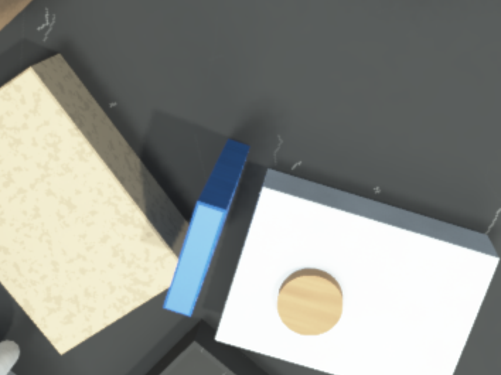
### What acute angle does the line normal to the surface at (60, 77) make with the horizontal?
About 0 deg

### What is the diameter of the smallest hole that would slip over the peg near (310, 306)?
About 2.7 cm

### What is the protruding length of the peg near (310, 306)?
About 0.7 cm

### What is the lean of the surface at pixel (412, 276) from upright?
About 90 deg

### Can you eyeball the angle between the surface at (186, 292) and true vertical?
About 90 deg

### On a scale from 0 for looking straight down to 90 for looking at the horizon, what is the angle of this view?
About 20 deg

